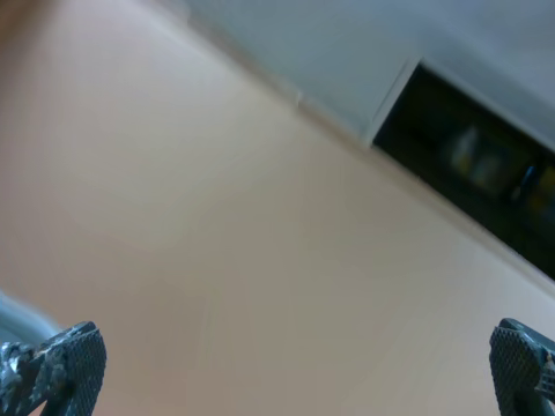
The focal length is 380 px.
Operator: Could you estimate how far point x=215, y=343 is from the camera?
Robot: 29.8 inches
Operator: camera to point x=312, y=84 distance pls
Robot: 91.6 inches
Operator: Tell me the distance from the viewpoint to point x=305, y=190.
Robot: 31.1 inches
Operator: From the camera's point of view, is point x=348, y=116 or point x=161, y=350 farther away?
Robot: Point x=348, y=116
Operator: How much distance lies between point x=260, y=203 and point x=128, y=156, point to point?
Robot: 10.7 inches
Operator: What's the distance from my viewpoint to point x=128, y=156?
Robot: 29.4 inches
Operator: Give me the depth of point x=260, y=203.
Robot: 30.6 inches
